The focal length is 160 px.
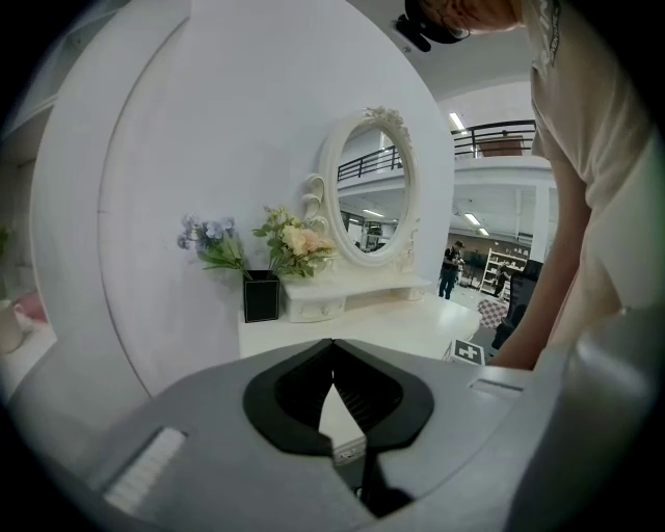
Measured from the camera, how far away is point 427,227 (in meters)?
0.902

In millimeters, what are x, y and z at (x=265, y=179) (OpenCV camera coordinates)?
(-206, -258, 428)

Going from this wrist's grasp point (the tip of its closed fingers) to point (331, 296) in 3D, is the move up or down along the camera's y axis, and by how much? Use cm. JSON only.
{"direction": "down", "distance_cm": 4.1}

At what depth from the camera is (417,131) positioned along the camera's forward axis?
2.267 ft

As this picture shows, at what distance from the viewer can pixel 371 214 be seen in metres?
0.680

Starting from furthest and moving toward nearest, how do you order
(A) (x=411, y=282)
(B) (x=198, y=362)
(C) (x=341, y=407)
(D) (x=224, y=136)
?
(A) (x=411, y=282) → (B) (x=198, y=362) → (D) (x=224, y=136) → (C) (x=341, y=407)

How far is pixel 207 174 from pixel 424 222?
1061 millimetres

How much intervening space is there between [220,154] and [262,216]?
9.16 inches

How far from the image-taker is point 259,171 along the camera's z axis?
41.4 cm

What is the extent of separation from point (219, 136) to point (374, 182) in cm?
61.6

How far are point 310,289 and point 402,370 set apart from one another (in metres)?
0.395

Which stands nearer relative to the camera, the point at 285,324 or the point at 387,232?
the point at 285,324

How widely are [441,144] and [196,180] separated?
1.473 metres

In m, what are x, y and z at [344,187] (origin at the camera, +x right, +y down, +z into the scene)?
(0.045, -0.286, 0.561)

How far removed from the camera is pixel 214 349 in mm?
449

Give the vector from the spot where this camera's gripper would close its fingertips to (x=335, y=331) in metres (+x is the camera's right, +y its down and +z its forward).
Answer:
(-0.001, 0.137, 0.299)

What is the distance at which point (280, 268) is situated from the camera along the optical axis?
0.412m

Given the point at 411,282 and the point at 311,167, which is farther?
the point at 411,282

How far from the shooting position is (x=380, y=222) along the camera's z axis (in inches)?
28.57

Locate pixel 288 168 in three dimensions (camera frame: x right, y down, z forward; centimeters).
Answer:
(-14.3, -30.4, 45.2)

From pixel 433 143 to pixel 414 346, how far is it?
1227 mm

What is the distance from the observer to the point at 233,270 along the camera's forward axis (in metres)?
0.449

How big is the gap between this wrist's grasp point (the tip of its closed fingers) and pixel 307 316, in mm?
334

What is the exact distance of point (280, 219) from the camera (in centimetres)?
41.5

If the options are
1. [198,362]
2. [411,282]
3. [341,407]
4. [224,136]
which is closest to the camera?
[341,407]

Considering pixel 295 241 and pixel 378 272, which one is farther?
pixel 378 272

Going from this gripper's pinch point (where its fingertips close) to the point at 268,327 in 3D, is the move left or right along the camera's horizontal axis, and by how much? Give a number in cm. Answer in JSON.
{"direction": "left", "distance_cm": 17.5}
